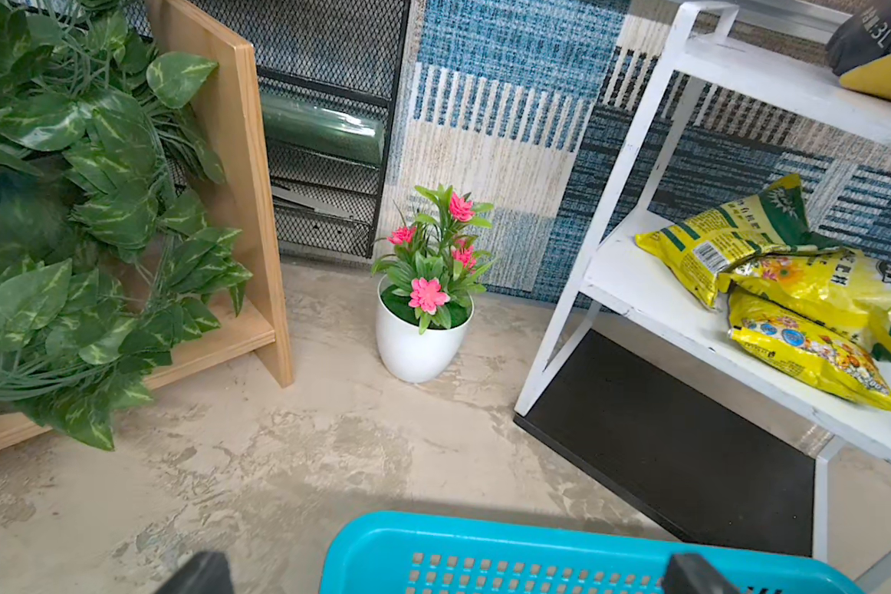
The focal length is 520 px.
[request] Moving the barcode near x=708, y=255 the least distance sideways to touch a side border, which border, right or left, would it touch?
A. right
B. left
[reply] A. right
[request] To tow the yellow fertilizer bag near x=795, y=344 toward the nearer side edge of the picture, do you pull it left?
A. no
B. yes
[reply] A. no
